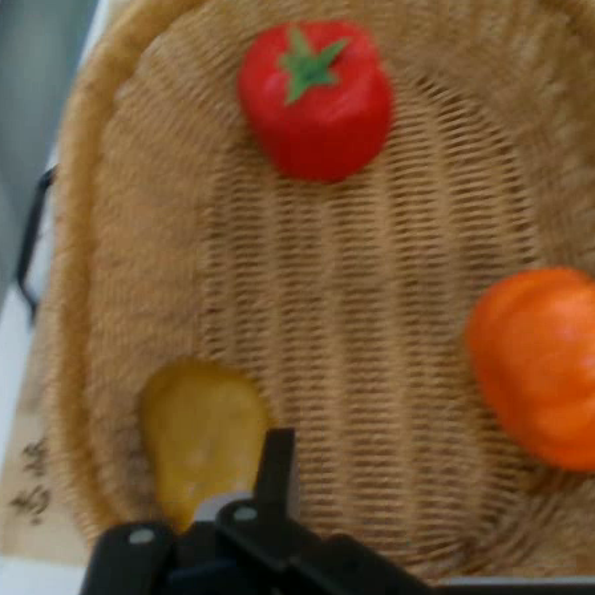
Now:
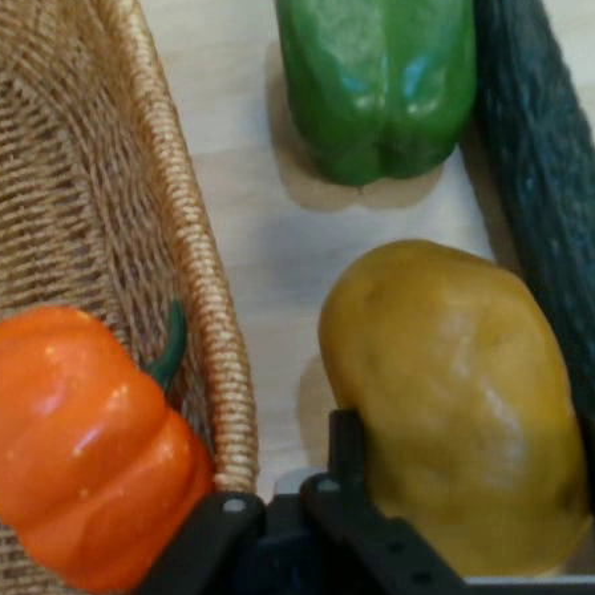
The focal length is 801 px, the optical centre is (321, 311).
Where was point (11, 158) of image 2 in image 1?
[473, 163]
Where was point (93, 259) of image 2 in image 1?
[529, 247]
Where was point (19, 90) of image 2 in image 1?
[484, 114]
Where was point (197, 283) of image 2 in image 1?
out of view
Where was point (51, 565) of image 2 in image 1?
[553, 438]
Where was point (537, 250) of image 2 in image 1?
out of view
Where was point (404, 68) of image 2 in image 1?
out of view
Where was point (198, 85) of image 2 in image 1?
out of view
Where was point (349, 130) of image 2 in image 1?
out of view
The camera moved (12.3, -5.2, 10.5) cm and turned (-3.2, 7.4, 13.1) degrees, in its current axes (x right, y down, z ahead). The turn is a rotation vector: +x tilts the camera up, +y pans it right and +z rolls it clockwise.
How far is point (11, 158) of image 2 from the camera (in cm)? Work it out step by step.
In image 1: (473, 163)
Lens distortion: small
Without the rotation = (473, 163) rotated by (3.2, -7.4, -13.1) degrees = (328, 100)
Disparity in x = 328 - 11 = 317 px
Pixels from centre = 328 - 321 = 7 px
Depth = (focal length * move right - pixels from centre * move ahead) / disparity = (801 * 12.3 - 7 * 10.5) / 317 = (9852.3 - 73.5) / 317 = 9778.8 / 317 = 30.8 cm
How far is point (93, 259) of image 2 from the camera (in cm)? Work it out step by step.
In image 1: (529, 247)
Lens distortion: small
Without the rotation = (529, 247) rotated by (3.2, -7.4, -13.1) degrees = (399, 171)
Disparity in x = 399 - 93 = 306 px
Pixels from centre = 399 - 321 = 78 px
Depth = (focal length * move right - pixels from centre * move ahead) / disparity = (801 * 12.3 - 78 * 10.5) / 306 = (9852.3 - 819) / 306 = 9033.3 / 306 = 29.5 cm
